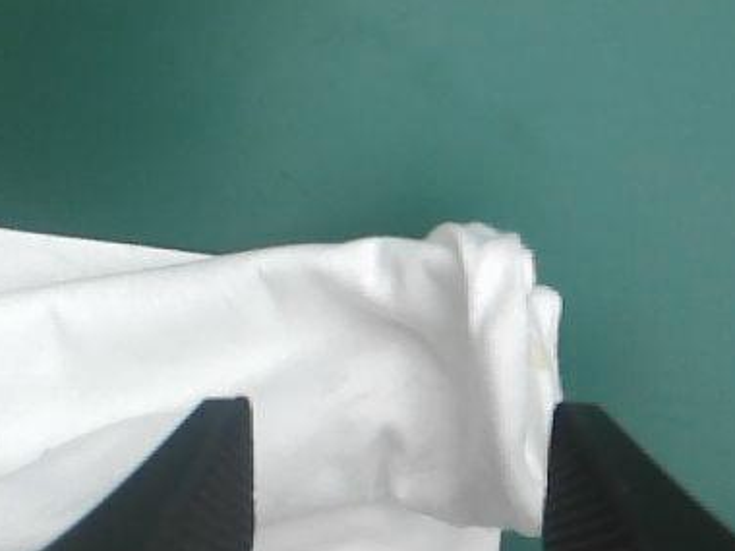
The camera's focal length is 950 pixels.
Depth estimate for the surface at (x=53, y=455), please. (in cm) 20.6
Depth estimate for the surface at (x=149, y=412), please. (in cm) 20.7
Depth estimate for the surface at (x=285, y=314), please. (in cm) 20.3
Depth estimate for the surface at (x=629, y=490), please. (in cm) 9.6
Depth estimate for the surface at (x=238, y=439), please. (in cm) 11.1
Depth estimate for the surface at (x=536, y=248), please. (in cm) 21.7
